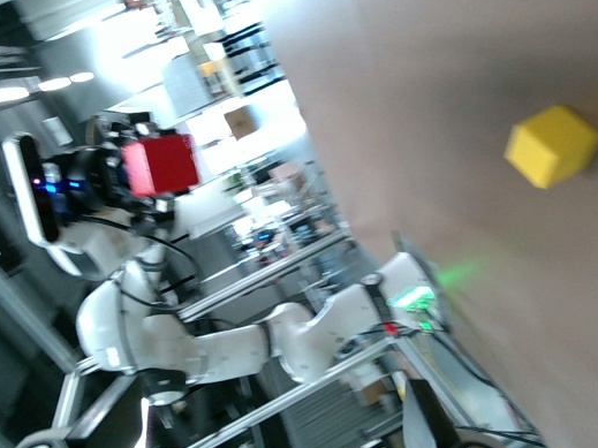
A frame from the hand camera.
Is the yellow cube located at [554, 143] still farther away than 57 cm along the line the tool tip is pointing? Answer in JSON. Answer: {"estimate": false}
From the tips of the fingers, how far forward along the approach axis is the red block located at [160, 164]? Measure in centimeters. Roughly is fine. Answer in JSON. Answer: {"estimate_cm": 18}
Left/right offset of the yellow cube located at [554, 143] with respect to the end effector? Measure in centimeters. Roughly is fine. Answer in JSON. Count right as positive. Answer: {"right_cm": 24}
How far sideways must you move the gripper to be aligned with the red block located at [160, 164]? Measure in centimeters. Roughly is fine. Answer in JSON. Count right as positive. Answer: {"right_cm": -10}
